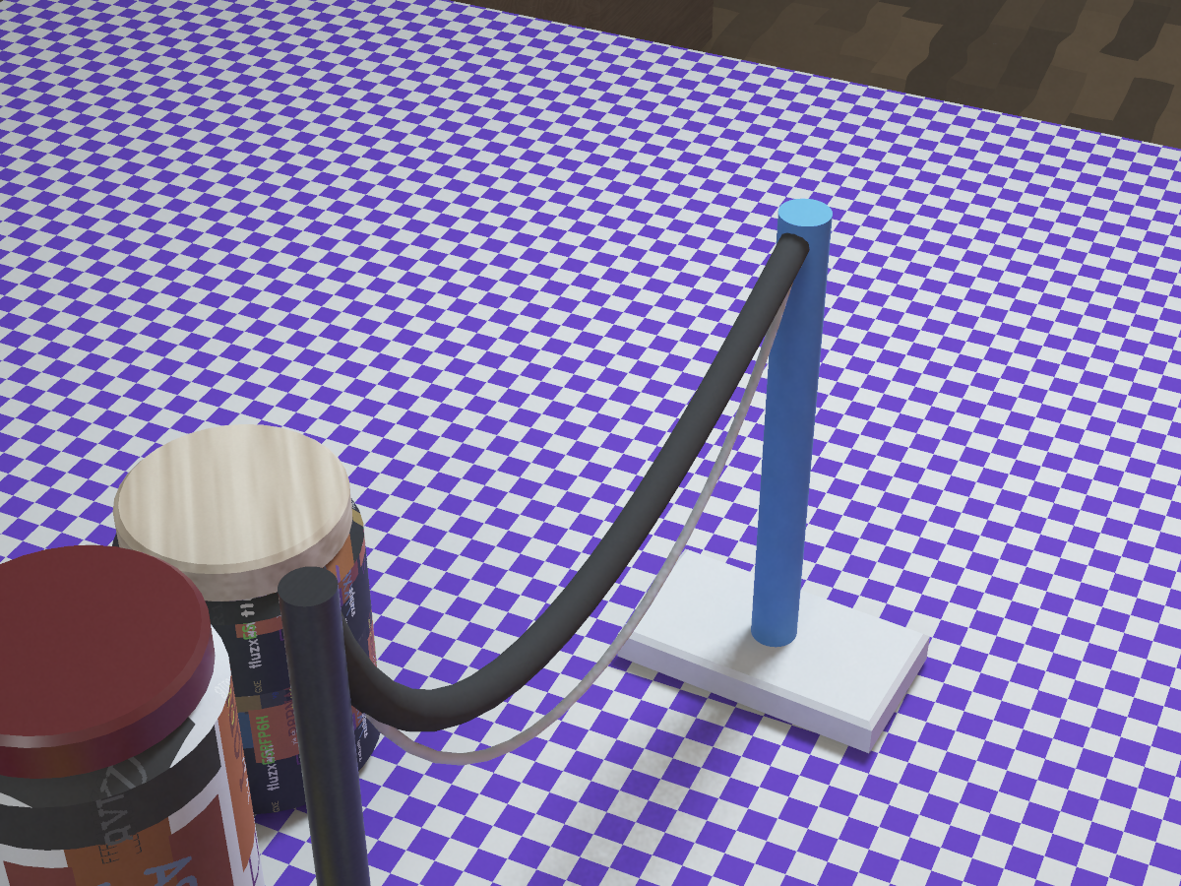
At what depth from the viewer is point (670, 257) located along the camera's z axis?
935 millimetres

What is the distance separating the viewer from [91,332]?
88.6cm

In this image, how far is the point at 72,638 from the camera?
0.512 m

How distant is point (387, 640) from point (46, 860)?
0.234m

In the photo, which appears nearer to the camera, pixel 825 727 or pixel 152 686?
pixel 152 686

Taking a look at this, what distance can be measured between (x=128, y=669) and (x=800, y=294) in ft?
0.776

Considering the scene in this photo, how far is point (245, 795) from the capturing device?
54.9 centimetres

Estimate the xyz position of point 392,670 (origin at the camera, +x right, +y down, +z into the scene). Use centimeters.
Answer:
(-7.2, 8.3, 71.4)

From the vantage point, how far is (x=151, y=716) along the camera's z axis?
1.620 feet

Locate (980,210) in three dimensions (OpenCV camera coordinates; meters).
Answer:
(0.192, -0.115, 0.968)

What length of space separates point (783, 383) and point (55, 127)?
552 millimetres

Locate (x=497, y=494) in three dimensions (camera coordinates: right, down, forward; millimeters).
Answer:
(-38, 21, 794)

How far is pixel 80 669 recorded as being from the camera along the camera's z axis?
50.2cm

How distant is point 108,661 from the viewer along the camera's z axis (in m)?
0.505

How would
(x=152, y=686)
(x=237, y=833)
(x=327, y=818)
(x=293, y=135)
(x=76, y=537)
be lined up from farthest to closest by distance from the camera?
1. (x=293, y=135)
2. (x=76, y=537)
3. (x=237, y=833)
4. (x=152, y=686)
5. (x=327, y=818)

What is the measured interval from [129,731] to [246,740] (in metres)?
0.142

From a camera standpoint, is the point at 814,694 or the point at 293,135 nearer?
the point at 814,694

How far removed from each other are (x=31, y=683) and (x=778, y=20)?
93.20 inches

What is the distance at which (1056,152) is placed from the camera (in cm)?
101.4

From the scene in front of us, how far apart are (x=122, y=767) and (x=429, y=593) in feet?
0.845

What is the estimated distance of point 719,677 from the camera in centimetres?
69.5

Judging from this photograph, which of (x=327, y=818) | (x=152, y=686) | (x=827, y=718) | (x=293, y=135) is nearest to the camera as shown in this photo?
(x=327, y=818)
